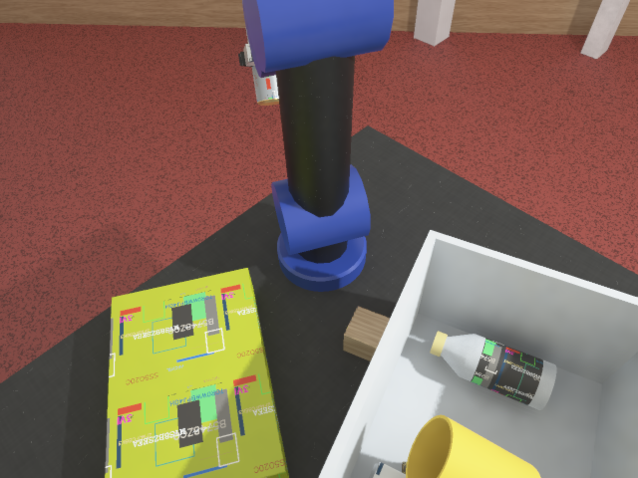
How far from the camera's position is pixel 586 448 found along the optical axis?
54.7 cm

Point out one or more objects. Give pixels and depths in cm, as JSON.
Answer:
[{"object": "cube", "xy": [364, 333], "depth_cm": 60.2}, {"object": "bottle", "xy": [497, 367], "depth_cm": 55.7}]

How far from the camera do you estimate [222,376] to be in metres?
0.56

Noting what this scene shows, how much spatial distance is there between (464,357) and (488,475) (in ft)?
0.58

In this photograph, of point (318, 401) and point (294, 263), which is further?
point (294, 263)

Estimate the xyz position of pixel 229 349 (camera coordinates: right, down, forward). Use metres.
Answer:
(-0.110, 0.136, 0.588)

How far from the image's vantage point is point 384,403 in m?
0.59

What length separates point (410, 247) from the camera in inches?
29.33

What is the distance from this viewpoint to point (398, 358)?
0.62 meters

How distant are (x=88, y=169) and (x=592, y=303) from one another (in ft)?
7.61

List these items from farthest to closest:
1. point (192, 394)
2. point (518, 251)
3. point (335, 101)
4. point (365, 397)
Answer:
point (518, 251) → point (192, 394) → point (335, 101) → point (365, 397)

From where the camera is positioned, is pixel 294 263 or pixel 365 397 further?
pixel 294 263

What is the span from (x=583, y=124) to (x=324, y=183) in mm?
2293

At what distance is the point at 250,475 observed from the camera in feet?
1.63

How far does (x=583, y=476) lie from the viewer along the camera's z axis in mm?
529

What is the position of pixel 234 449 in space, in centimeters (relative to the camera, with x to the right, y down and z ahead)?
(-9.1, 22.8, 51.3)

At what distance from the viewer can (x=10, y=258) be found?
196.9 centimetres
